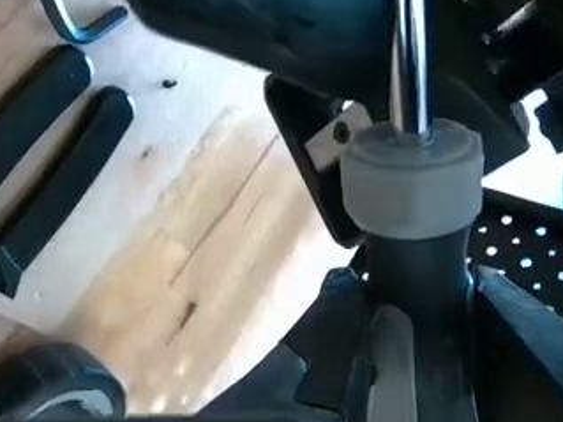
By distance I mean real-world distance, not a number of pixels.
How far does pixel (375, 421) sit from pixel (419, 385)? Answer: Roughly 0.9 cm.
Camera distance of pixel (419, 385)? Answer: Roughly 8.5 cm.
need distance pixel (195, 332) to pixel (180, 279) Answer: Roughly 4.1 cm.
